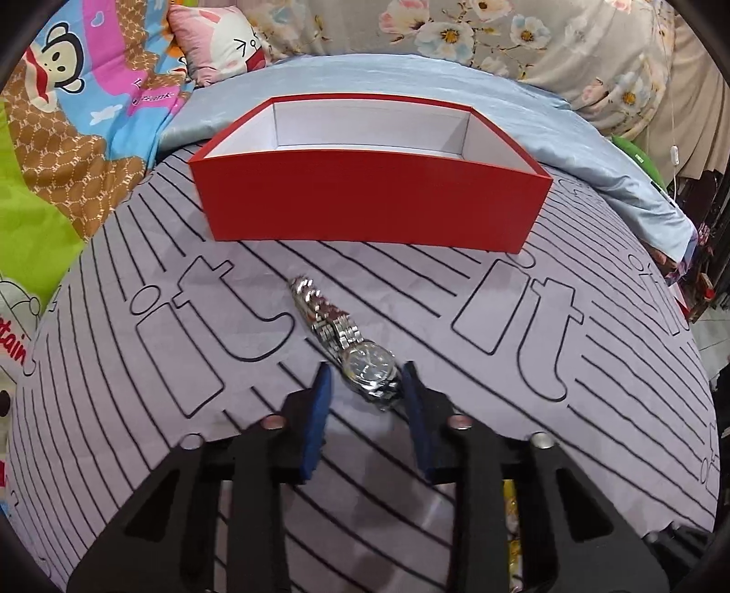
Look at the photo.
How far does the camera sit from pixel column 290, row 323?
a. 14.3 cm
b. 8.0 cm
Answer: a.
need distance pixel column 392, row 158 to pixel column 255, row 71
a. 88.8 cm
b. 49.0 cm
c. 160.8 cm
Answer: a.
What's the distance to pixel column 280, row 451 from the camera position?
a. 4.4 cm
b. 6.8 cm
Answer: b.
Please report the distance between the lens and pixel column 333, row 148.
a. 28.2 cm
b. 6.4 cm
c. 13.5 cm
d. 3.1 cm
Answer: a.
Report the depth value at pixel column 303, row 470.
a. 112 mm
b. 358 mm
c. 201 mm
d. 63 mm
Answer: d.
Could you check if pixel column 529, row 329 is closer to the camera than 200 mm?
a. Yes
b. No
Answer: a.
